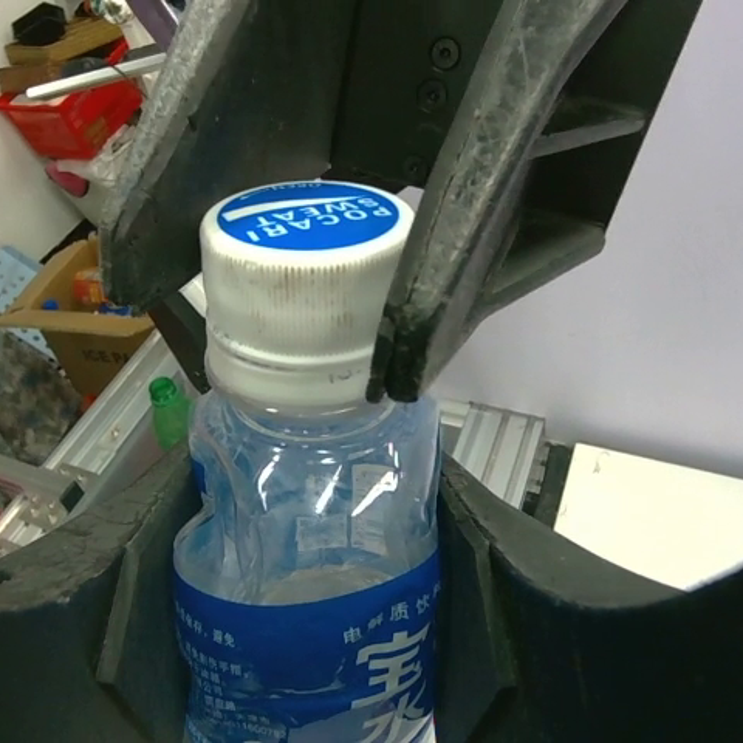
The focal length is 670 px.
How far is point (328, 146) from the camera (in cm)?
14.7
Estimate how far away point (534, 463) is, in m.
0.769
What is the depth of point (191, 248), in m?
0.106
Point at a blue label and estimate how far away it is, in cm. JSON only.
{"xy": [310, 215], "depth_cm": 8.8}
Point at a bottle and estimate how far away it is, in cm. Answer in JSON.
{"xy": [305, 558], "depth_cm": 9.3}
